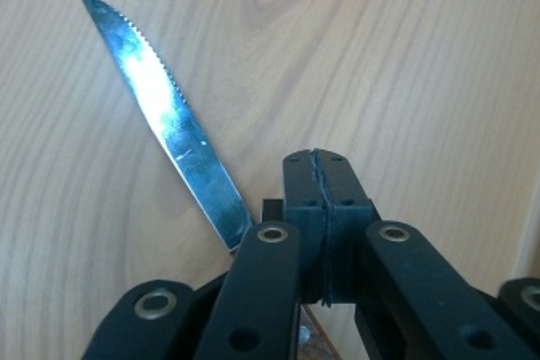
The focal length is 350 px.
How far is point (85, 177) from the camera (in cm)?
12.5
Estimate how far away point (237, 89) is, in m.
0.134
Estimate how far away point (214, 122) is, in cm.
13.2
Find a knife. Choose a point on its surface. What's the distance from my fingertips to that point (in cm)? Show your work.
Where the fingertips would meet: pixel (303, 177), depth: about 10.8 cm
Knife: pixel (172, 122), depth: about 12.8 cm
Ahead = object depth - fingertip depth = 12.8 - 10.8 = 2.0 cm
Right of the fingertips: about -4.7 cm
Down from the fingertips: about -2.1 cm
Total distance = sqrt(ahead^2 + right^2 + down^2) = sqrt(2.0^2 + (-4.7)^2 + (-2.1)^2) = 5.5 cm
